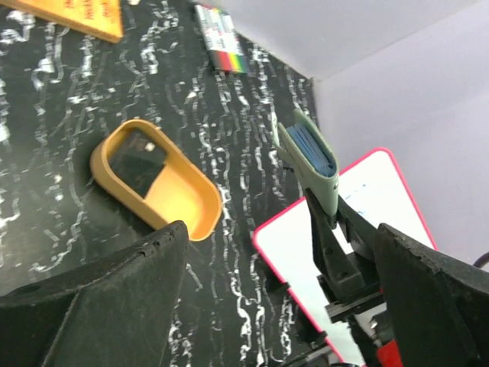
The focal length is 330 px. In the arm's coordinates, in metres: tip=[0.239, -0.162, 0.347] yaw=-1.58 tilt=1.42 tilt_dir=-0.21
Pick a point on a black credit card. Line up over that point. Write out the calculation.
Black credit card: pixel (137, 162)
Spot straight below the gripper: (17, 288)
Offset right in the image ≈ 0.075 m
Offset up in the image ≈ 0.169 m
Image right, in the arm's axes = (cos(yaw), sin(yaw)) = (cos(-1.58), sin(-1.58)) = (-0.009, -1.000)
Image up, in the arm's axes = (-sin(yaw), cos(yaw)) = (1.000, -0.009)
Move = offset right × image right + offset up × image up = 0.075 × (-0.009, -1.000) + 0.169 × (1.000, -0.009) = (0.168, -0.077) m
Goal = tip + move = (0.239, -0.162) + (0.168, -0.077) = (0.407, -0.239) m
Length of the move = √(0.168² + (-0.077)²) = 0.185 m
Lined up to begin with (within 0.02 m)? 0.185 ≥ 0.02, so no
